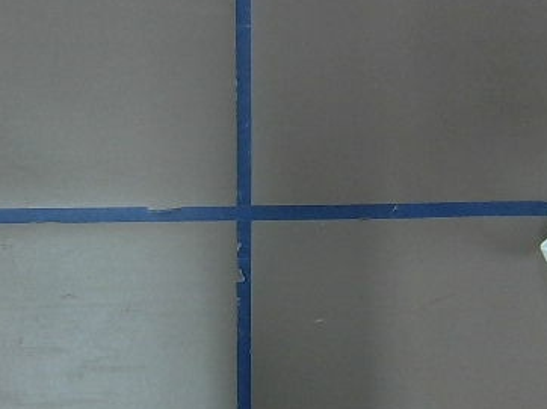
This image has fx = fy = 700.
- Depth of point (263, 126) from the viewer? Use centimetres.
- 47 centimetres.
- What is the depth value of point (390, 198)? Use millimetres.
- 478 millimetres.
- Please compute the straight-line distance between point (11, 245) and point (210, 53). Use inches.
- 7 inches.
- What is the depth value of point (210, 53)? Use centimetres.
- 46 centimetres.
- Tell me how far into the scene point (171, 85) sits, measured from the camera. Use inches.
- 18 inches.
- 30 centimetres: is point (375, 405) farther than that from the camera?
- Yes.
